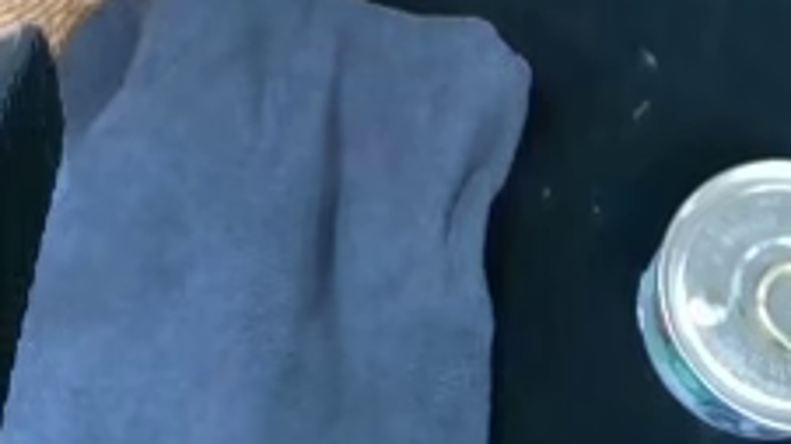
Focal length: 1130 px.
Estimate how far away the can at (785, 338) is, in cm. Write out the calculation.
Real size ≈ 6.6 cm
Edge pixels: (785, 162), (785, 435)
Apparent size = 435 - 162 = 273 px
Distance = focal length × real size / apparent size = 1130 × 6.6 / 273 = 27.3 cm
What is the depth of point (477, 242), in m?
0.30
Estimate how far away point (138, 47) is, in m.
0.31
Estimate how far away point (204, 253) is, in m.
0.28
